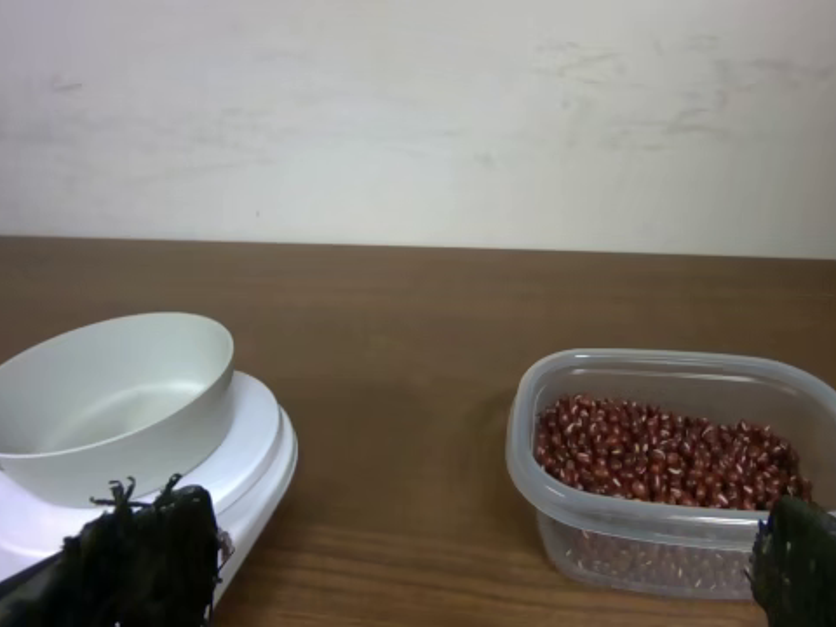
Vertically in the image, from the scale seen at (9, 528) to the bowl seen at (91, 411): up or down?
up
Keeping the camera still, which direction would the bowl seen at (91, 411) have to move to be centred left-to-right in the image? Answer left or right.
right
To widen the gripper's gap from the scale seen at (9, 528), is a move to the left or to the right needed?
right
